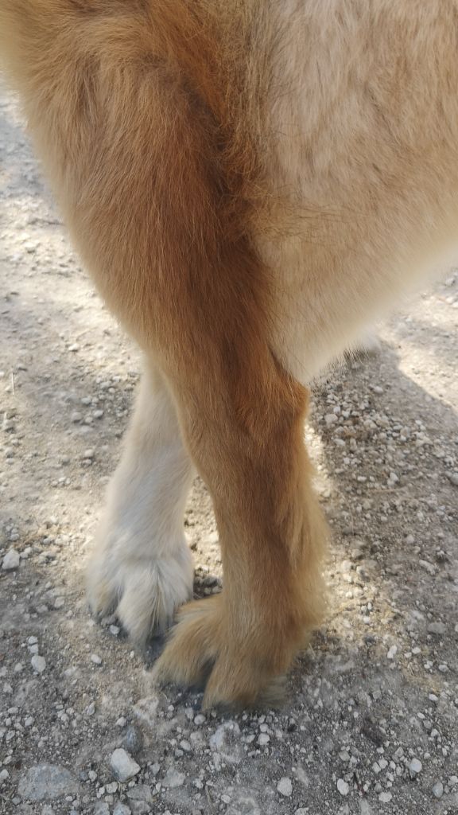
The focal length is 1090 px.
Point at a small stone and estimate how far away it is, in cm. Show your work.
Location: (46, 783)
Endpoints: (18, 785), (75, 781)
Apparent size = sqrt((75 - 18)^2 + (785 - 781)^2) = 57 px
Physical size: about 3.4 cm
Depth = focal length * physical size / apparent size = 1090 * 3.4 / 57 = 65.0 cm
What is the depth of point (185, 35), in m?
0.54
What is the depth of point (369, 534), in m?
0.80
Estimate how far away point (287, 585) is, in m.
0.66
